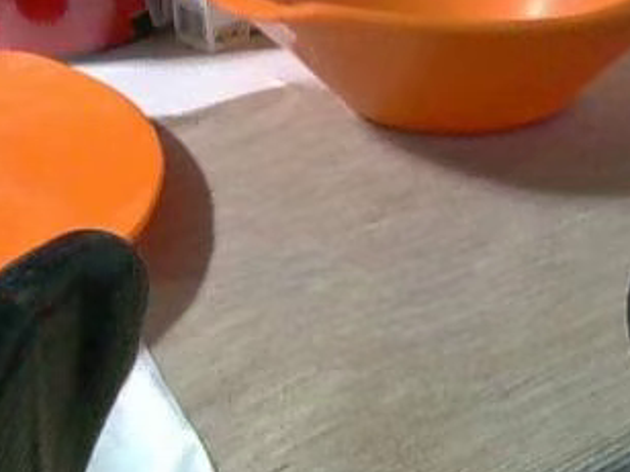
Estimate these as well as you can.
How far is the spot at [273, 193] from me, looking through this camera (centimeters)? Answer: Approximately 25.7 cm.
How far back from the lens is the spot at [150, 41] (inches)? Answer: Around 16.2 in.
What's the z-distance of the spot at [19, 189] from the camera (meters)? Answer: The camera is 0.248 m from the spot at [19, 189].
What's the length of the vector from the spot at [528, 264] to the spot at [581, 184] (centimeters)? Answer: Roughly 4.9 cm.
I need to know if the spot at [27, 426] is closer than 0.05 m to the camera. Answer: no
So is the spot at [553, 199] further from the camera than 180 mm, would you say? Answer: yes
